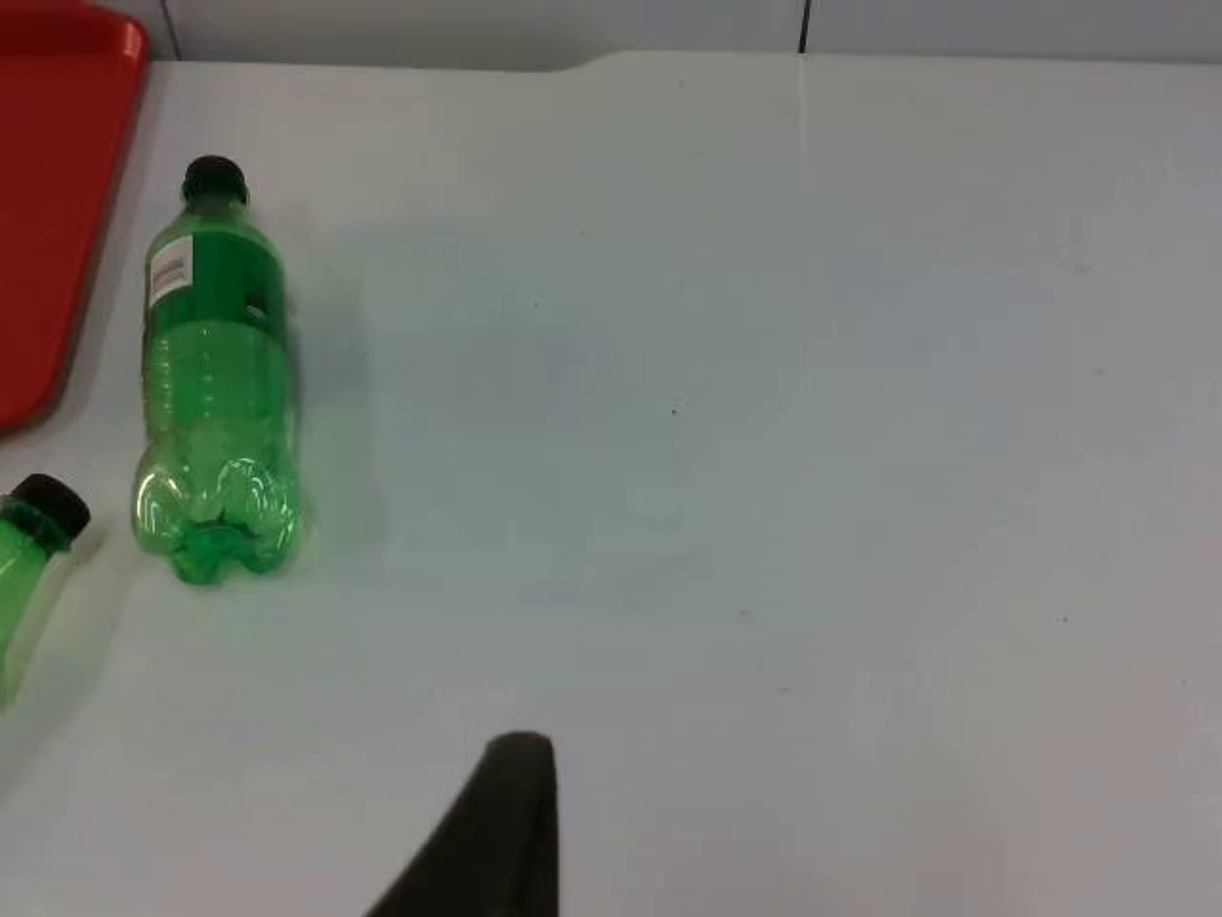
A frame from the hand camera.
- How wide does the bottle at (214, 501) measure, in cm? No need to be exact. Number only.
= 6
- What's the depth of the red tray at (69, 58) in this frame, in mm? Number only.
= 713
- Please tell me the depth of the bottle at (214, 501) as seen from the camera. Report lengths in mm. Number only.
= 437
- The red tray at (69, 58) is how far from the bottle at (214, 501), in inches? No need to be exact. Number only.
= 17
